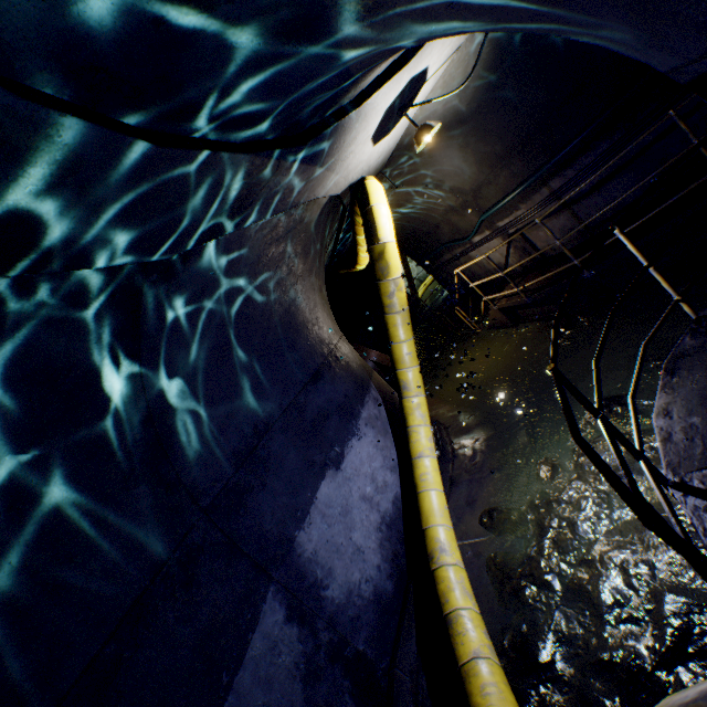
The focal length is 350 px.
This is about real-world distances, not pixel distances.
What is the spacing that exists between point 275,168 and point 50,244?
1797mm

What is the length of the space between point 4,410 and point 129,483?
1.09 metres

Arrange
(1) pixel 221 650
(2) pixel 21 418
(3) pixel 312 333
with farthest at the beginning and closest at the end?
(3) pixel 312 333
(1) pixel 221 650
(2) pixel 21 418

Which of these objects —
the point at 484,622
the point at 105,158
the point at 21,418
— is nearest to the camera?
the point at 105,158

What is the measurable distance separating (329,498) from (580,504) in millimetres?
2801

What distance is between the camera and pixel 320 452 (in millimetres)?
4625

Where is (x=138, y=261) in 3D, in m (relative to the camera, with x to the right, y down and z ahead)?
(-1.40, -0.60, 2.30)

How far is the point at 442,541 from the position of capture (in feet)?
13.8

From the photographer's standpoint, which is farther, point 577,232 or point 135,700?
point 577,232

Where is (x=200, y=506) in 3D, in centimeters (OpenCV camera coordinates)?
(-142, 142, 329)

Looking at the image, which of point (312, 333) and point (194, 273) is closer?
point (194, 273)

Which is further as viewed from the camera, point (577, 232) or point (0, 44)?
point (577, 232)

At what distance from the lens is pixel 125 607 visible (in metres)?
2.42

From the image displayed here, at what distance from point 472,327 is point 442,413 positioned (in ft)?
11.9

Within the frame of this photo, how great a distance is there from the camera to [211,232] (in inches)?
111

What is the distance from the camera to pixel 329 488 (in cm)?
441

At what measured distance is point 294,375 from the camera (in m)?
4.82

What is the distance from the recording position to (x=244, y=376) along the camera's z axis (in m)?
4.12

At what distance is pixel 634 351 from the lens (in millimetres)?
5129

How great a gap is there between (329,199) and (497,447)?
15.6ft

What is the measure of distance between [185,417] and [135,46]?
9.21ft

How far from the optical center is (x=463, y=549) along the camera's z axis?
4582 millimetres

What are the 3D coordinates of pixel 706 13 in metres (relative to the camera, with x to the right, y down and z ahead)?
(1.12, -1.08, 1.12)
